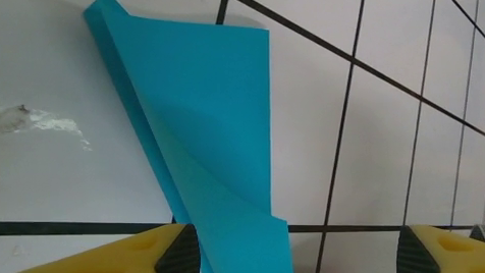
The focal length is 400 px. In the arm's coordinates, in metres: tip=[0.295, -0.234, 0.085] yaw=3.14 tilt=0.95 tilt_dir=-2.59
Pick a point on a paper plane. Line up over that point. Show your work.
Paper plane: at (214, 125)
Going straight down, the gripper lands at: (133, 188)
Offset right in the picture ≈ 0.034 m
Offset up in the picture ≈ 0.020 m
Picture right, in the arm's axes = (cos(yaw), sin(yaw)) = (cos(3.14), sin(3.14)) = (-1.000, 0.002)
Picture up, in the arm's axes = (-sin(yaw), cos(yaw)) = (-0.002, -1.000)
Move = offset right × picture right + offset up × picture up = 0.034 × (-1.000, 0.002) + 0.020 × (-0.002, -1.000) = (-0.034, -0.020) m
Target = tip + move = (0.295, -0.234) + (-0.034, -0.020) = (0.261, -0.254) m
Length of the move = √((-0.034)² + (-0.020)²) = 0.039 m
Lined up before the move (within 0.02 m)? 0.039 ≥ 0.02, so no
